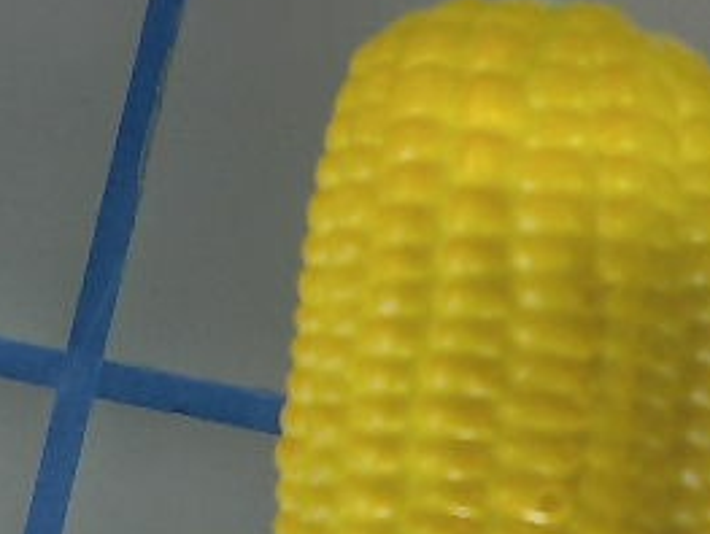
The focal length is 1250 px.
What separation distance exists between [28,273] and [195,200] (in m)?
0.048

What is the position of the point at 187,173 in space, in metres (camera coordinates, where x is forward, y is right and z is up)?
(0.325, -0.043, 0.024)

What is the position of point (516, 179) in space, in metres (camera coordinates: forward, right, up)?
(0.133, 0.017, 0.009)

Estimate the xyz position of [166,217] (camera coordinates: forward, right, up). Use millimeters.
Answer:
(324, -49, 13)

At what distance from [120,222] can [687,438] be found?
0.711 ft

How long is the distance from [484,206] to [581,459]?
0.094 ft

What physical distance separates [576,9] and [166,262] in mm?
193

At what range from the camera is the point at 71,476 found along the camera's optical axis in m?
0.319

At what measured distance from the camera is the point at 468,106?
0.137 metres

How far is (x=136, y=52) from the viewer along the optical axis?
1.082 feet

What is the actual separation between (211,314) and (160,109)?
56 mm

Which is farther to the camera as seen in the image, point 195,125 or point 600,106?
point 195,125

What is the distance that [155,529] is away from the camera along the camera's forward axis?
315 mm

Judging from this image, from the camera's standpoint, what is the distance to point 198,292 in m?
0.321

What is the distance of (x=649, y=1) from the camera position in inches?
12.48

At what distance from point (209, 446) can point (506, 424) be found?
0.195 metres

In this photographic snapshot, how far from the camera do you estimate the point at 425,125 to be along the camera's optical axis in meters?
0.138

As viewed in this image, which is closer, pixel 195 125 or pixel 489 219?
pixel 489 219

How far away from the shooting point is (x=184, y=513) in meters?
0.315

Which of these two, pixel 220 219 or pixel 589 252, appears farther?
pixel 220 219

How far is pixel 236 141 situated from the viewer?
324 mm
